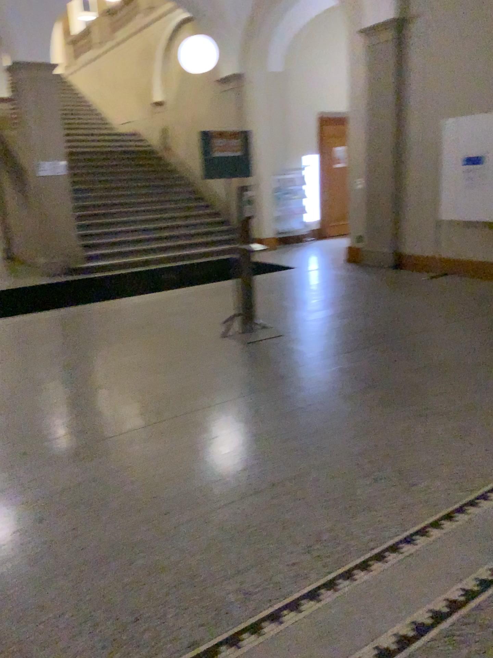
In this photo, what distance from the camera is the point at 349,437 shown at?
301 cm

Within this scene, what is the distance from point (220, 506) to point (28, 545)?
2.66 feet

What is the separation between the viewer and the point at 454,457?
2.72 m

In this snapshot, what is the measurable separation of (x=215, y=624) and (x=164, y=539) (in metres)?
0.51

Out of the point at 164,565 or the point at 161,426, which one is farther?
the point at 161,426

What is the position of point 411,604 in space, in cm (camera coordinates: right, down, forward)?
(54, 92, 179)

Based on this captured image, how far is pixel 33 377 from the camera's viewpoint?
4230 mm

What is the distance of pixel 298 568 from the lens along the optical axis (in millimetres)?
2006

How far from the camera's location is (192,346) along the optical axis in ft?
15.7

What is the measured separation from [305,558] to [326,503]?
0.37 metres

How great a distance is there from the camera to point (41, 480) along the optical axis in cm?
274

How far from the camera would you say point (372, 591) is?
1868mm

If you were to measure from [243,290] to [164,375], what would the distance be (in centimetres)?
125

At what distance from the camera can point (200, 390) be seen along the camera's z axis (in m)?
3.80

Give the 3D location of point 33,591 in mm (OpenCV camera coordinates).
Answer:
(-769, 976, 1979)

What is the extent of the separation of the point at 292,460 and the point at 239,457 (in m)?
0.28

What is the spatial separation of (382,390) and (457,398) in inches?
18.1

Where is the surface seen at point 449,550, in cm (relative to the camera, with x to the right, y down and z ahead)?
(75, 84, 201)

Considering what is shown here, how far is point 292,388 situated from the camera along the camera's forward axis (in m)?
3.74
